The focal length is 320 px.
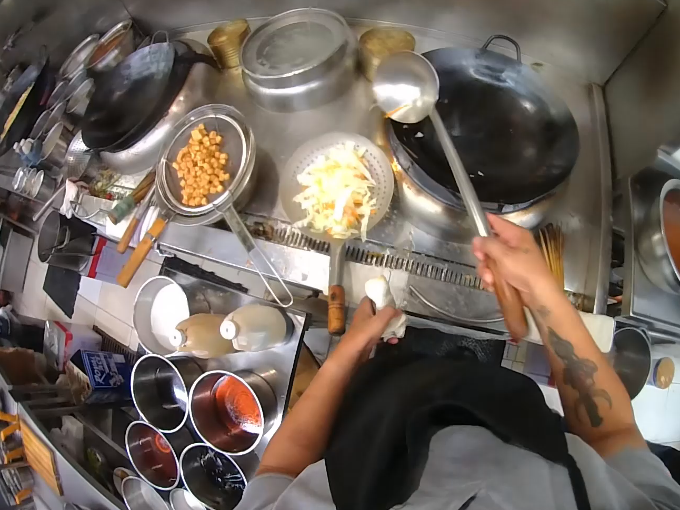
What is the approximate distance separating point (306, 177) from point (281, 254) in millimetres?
192

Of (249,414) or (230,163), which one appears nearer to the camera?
(249,414)

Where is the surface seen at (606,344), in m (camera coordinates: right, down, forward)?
(0.643, 0.221, 0.570)

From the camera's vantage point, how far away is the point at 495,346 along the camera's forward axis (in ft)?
4.329

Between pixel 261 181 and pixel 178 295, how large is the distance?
0.422 meters

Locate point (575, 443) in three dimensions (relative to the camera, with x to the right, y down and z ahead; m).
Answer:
(0.220, 0.185, 0.210)

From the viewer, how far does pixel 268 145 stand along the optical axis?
3.075 feet

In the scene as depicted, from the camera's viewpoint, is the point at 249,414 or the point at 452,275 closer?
the point at 249,414

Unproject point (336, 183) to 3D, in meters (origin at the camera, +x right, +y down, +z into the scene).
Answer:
(-0.010, -0.162, 0.725)

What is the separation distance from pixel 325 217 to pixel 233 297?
0.311 meters

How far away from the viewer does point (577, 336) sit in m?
0.301

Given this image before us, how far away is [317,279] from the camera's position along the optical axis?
0.736 meters

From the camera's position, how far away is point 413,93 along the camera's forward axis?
57.3cm

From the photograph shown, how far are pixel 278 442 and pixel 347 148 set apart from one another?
633mm

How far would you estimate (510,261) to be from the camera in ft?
1.090

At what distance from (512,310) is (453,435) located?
0.545 feet

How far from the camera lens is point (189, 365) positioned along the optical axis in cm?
69.4

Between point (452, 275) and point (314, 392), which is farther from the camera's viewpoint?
point (452, 275)

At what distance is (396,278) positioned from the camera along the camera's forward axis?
68.0 centimetres

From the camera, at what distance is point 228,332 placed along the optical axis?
0.488 meters

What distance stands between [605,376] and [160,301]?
2.765 ft
